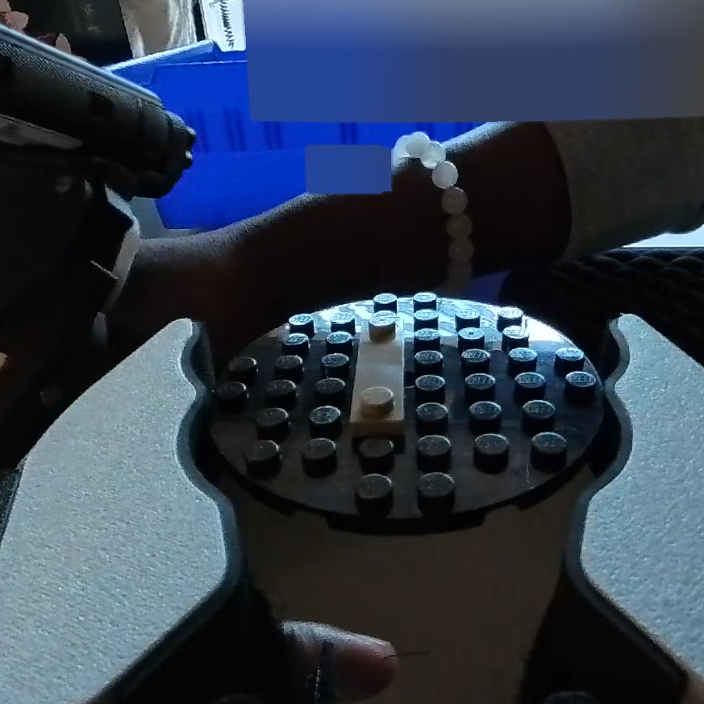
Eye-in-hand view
Can you tell how far point (538, 462) is from the camera?
1. 18.3 centimeters
2. 9.8 centimeters
-> 2.
Can you tell how far point (418, 438) is from the camera?
1. 5.9 centimeters
2. 18.9 centimeters
3. 10.6 centimeters
-> 3.
Can you tell how far point (158, 309) is from the camera?
1. 14.5 centimeters
2. 51.1 centimeters
3. 33.6 centimeters
4. 22.1 centimeters
-> 4.
Can you tell how far point (180, 375) is from the camera?
1. 23.4 centimeters
2. 10.9 centimeters
3. 5.0 centimeters
-> 2.
